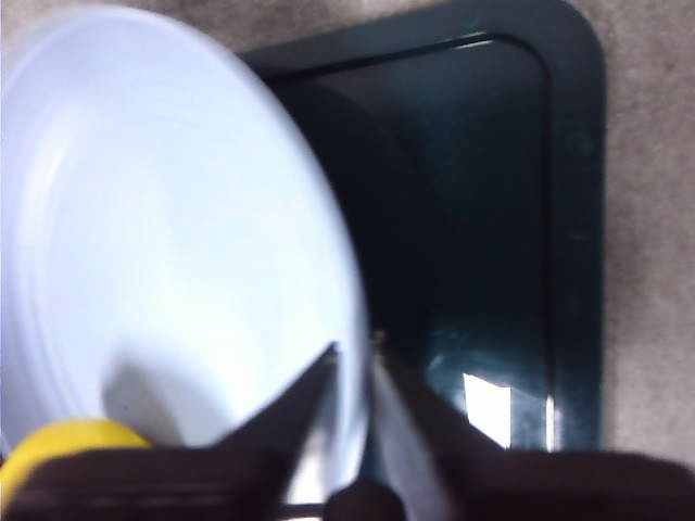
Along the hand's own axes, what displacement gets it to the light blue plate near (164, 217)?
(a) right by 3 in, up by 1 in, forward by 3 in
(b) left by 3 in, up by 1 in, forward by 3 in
b
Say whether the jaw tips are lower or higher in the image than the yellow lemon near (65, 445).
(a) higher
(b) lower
a
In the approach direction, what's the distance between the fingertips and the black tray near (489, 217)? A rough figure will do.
1 in
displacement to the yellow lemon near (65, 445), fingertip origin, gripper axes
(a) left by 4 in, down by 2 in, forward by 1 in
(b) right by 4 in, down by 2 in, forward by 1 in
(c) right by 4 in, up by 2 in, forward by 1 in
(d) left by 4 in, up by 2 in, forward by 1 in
a
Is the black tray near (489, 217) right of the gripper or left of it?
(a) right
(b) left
a
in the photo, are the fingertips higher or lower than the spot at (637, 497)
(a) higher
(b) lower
a
